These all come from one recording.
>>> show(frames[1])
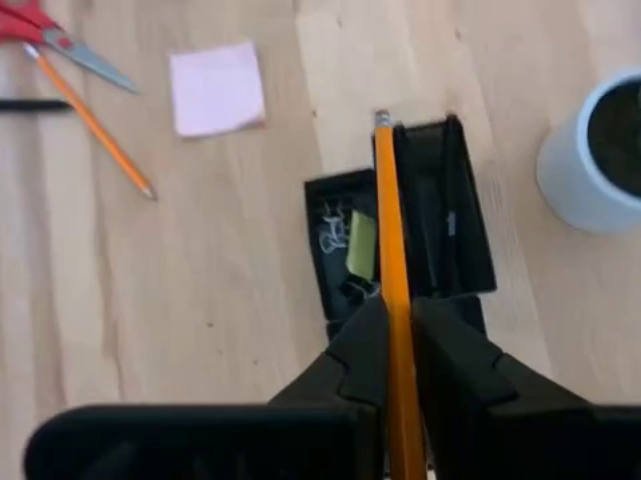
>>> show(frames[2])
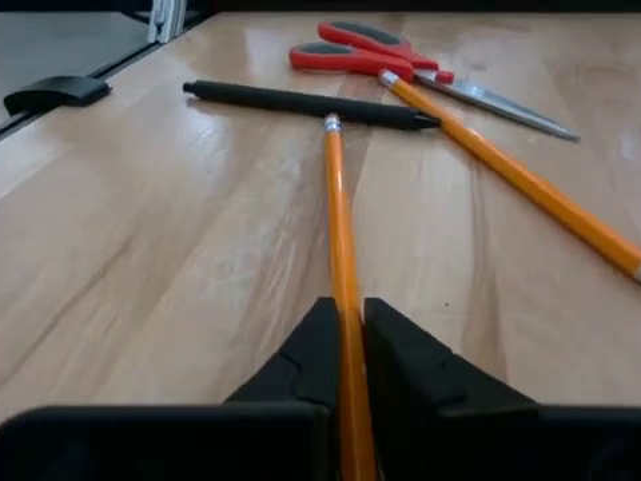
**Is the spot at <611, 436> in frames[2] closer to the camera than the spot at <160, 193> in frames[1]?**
yep

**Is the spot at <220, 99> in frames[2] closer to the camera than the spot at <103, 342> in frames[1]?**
yep

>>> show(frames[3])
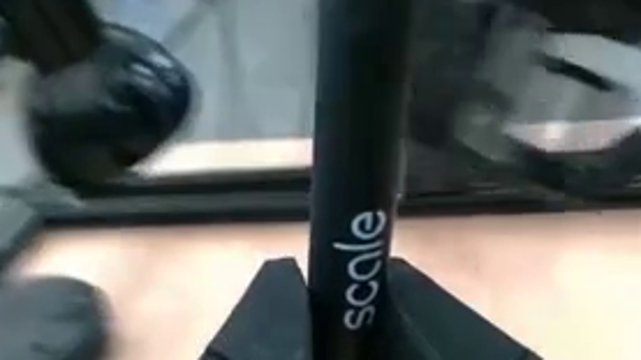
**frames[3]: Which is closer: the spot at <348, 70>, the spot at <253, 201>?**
the spot at <348, 70>

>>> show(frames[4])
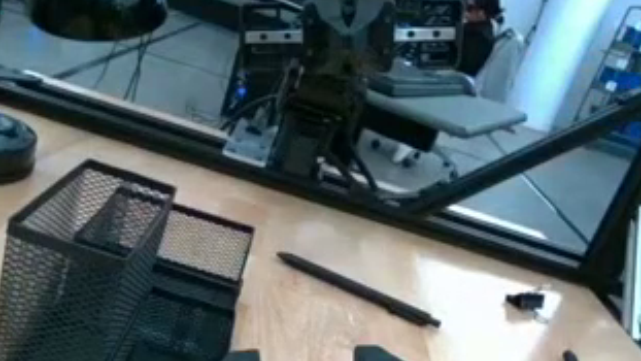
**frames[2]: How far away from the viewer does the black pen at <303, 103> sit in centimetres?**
21.8cm

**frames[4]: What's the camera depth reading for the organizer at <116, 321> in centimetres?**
27.6cm

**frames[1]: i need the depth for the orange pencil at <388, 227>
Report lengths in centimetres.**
12.2cm

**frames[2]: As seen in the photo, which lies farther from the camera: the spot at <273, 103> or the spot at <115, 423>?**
the spot at <273, 103>

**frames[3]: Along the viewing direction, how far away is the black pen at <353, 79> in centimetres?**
8.5cm

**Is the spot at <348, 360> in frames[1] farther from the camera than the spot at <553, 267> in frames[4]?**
nope

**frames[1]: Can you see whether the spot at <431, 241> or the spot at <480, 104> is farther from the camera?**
the spot at <480, 104>

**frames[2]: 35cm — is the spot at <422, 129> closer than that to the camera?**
yep

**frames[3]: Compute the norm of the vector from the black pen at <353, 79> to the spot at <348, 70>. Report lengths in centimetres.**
0.1cm

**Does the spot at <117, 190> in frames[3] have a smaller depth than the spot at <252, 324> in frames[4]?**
nope

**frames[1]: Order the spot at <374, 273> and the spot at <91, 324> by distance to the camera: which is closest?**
the spot at <374, 273>

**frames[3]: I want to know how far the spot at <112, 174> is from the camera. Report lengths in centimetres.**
51.1cm

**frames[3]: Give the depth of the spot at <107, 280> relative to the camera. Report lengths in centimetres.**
61.2cm

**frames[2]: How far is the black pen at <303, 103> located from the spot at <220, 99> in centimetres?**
4.9cm

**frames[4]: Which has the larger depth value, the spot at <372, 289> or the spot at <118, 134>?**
the spot at <118, 134>

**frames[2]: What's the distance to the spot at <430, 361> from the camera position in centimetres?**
7.2cm

